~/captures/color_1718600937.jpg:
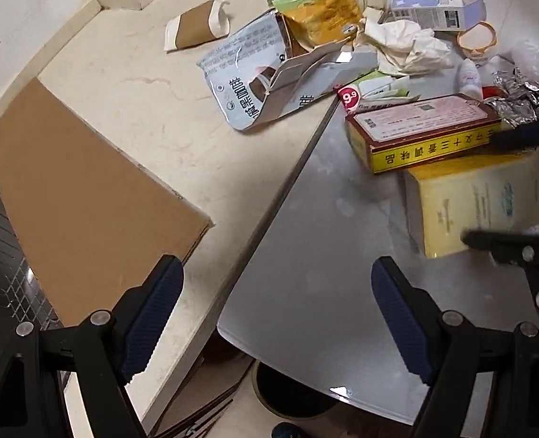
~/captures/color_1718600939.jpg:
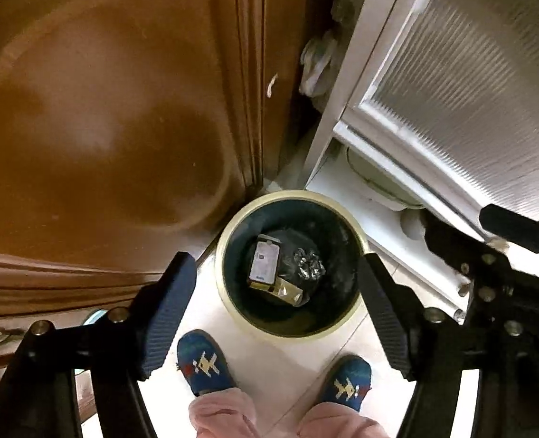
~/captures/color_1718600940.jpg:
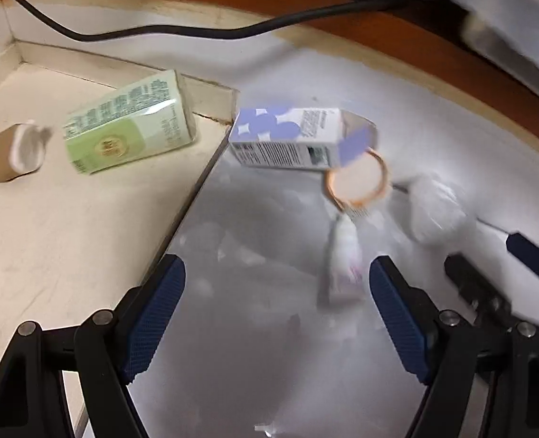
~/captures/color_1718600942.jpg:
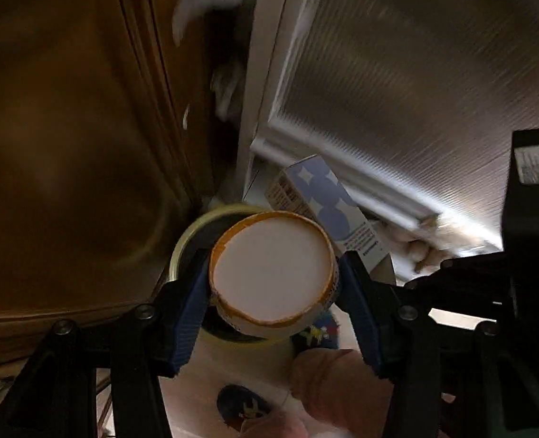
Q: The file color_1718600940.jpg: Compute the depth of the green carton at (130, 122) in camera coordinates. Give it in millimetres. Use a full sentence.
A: The green carton at (130, 122) is at a depth of 222mm.
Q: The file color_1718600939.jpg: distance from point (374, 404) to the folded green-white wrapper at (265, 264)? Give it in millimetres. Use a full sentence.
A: Measured point to point, point (374, 404) and the folded green-white wrapper at (265, 264) are 484mm apart.
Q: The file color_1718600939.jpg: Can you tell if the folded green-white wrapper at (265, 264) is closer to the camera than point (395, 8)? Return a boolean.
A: false
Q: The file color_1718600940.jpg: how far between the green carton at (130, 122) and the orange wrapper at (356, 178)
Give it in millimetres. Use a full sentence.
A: Between the green carton at (130, 122) and the orange wrapper at (356, 178), the distance is 209mm.
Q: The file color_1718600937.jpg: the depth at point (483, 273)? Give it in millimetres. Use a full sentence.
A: The camera sees point (483, 273) at a depth of 201mm.
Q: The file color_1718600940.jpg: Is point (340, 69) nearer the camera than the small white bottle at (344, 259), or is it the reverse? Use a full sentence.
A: Checking point (340, 69) against the small white bottle at (344, 259), the one with less depth is point (340, 69).
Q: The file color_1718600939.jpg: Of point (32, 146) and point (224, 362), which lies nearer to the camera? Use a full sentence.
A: Measured from the camera, the closer of point (32, 146) and point (224, 362) is point (32, 146).
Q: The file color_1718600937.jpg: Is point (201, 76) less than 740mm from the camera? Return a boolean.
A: true
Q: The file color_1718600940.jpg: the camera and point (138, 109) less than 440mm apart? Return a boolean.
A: true
